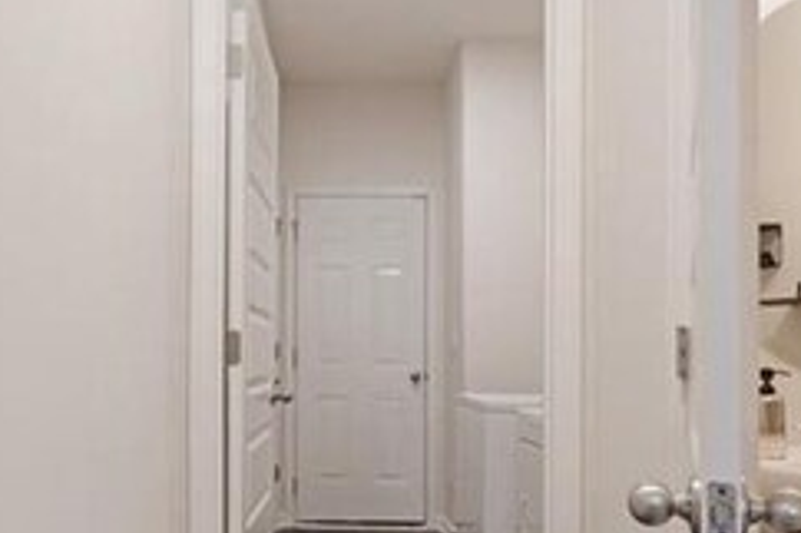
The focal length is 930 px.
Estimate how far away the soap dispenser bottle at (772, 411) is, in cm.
213.1
